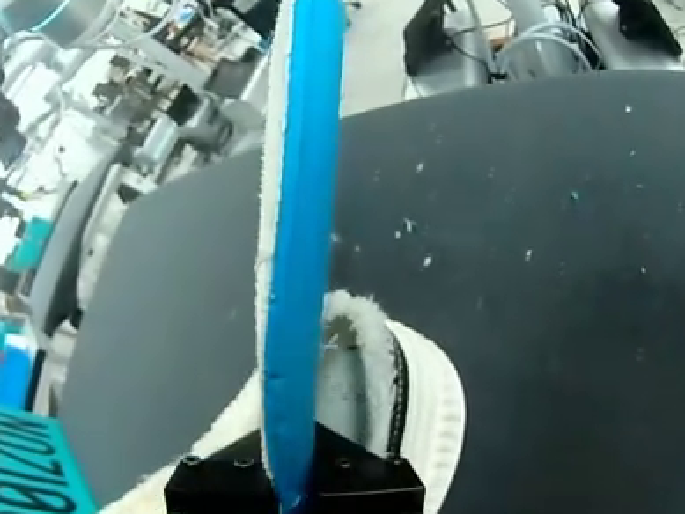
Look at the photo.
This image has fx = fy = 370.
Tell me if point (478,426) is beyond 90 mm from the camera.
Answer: yes
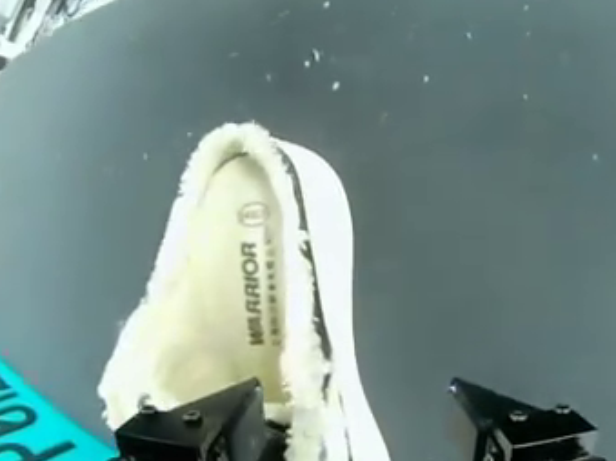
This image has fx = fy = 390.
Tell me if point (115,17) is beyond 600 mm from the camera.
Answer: no
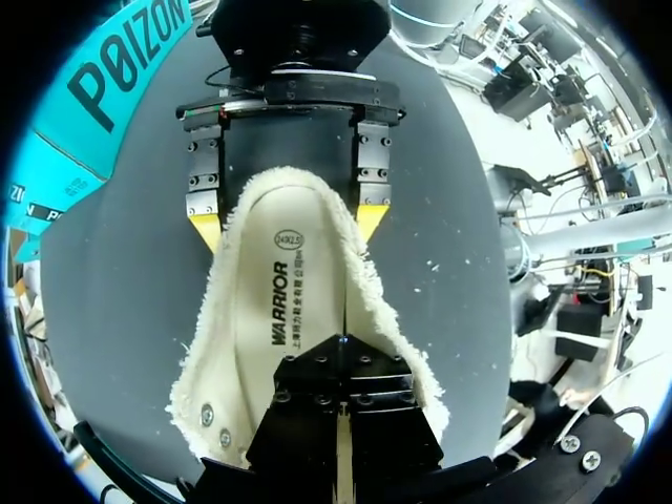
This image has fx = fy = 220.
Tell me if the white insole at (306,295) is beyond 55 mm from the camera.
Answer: yes
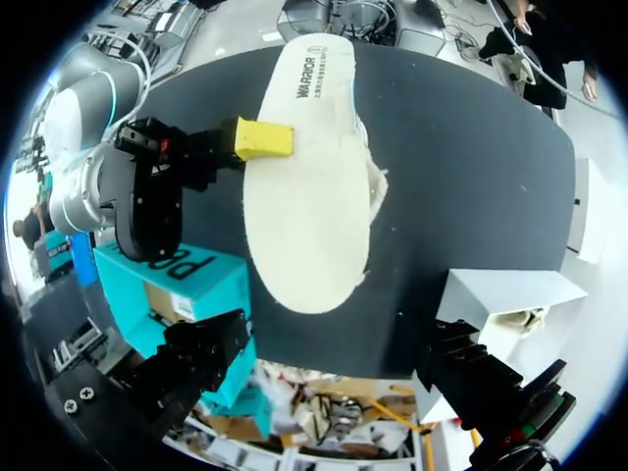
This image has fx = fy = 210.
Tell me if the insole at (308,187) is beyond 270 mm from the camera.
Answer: no
